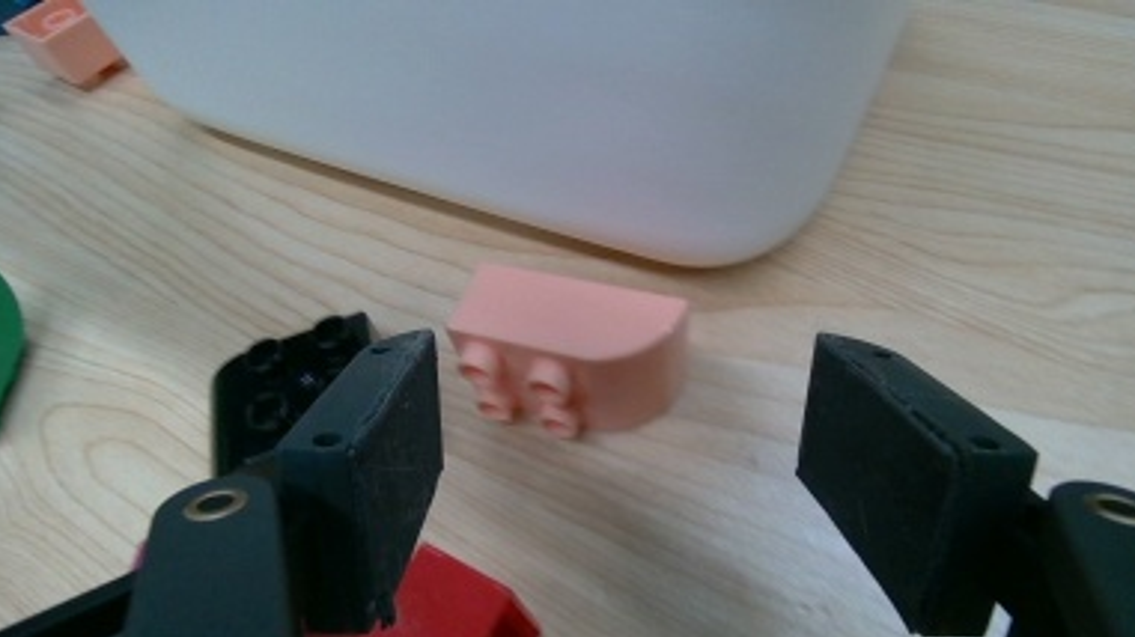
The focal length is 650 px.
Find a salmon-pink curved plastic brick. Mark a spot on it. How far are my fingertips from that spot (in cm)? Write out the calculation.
Where the fingertips would meet: pixel (621, 394), depth ≈ 11.2 cm
Salmon-pink curved plastic brick: pixel (570, 346), depth ≈ 13.0 cm
Ahead = object depth - fingertip depth = 13.0 - 11.2 = 1.8 cm
Right of the fingertips ≈ -0.9 cm
Down from the fingertips ≈ -0.9 cm
Distance = √(ahead² + right² + down²) = √(1.8² + (-0.9)² + (-0.9)²) = 2.2 cm
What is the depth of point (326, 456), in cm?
6.9
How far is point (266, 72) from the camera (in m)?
0.179
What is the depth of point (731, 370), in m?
0.157
